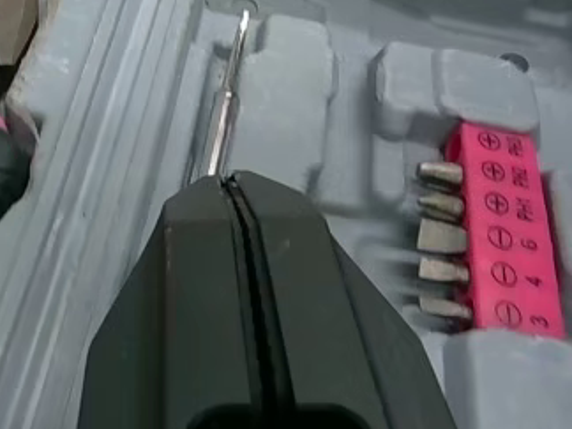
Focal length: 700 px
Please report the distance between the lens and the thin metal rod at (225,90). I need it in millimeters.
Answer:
148 mm
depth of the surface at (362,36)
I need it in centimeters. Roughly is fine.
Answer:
18 cm
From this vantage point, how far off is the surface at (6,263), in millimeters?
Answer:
117 mm
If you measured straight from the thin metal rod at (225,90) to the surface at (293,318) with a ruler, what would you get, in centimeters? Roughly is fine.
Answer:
9 cm
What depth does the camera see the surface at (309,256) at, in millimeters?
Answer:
74 mm
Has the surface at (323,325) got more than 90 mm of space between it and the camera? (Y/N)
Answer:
N
